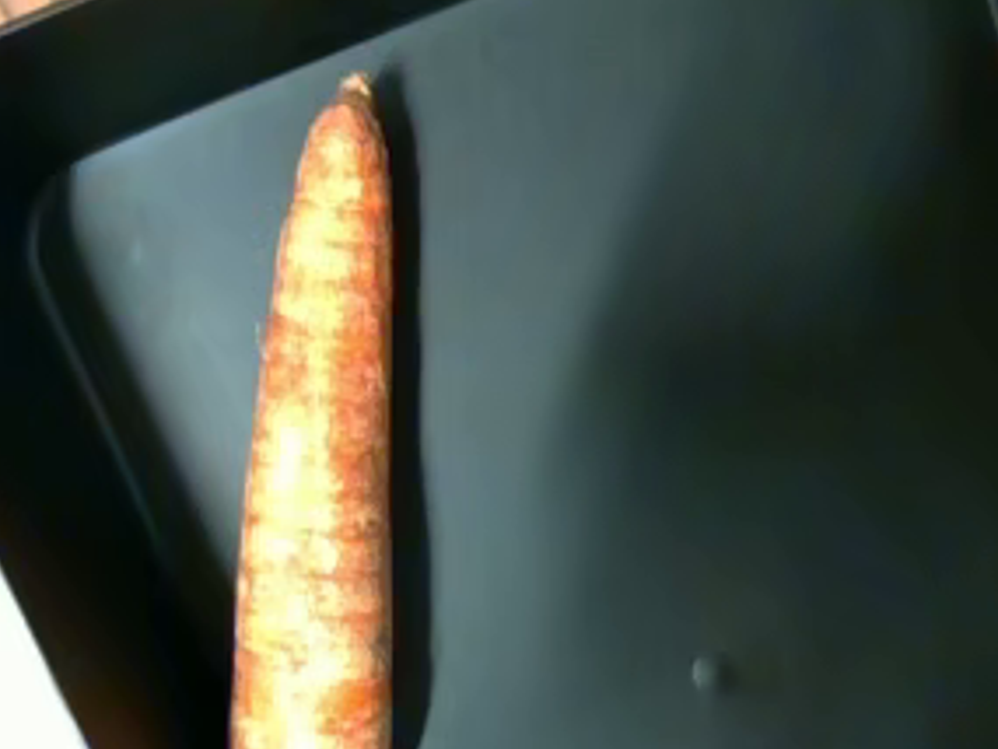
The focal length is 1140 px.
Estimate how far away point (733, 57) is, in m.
0.192
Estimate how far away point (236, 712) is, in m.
0.190
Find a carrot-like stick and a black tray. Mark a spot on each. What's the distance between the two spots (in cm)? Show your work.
Carrot-like stick: at (309, 729), depth ≈ 18.3 cm
Black tray: at (761, 442), depth ≈ 20.2 cm
Gap in the image plane ≈ 9.1 cm
Depth gap = 20.2 − 18.3 = 1.9 cm
Straight-line distance = √(gap in the image plane² + depth gap²) = √(9.1² + 1.9²) = 9.3 cm
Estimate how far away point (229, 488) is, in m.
0.201
